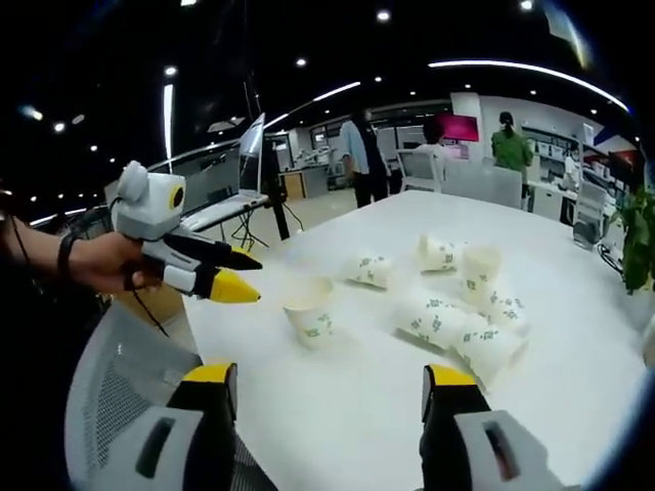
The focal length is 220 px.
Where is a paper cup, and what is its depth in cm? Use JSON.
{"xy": [308, 307], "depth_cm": 24.8}
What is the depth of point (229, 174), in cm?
517.3
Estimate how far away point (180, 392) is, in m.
0.06
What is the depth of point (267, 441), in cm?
16.6
